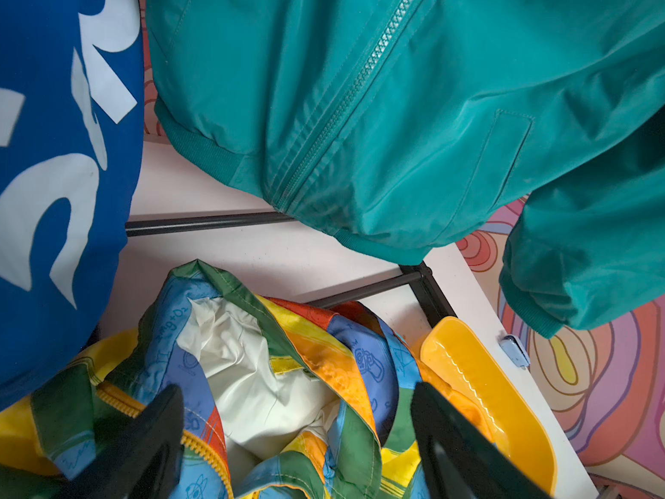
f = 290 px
### gripper to the rainbow jacket seen at [284, 323]: go left or go right? Return JSON.
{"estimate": "left"}

### how far ahead along the gripper direction is the rainbow jacket seen at [284, 323]
(Unit: metres) Return JSON.
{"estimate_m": 0.141}

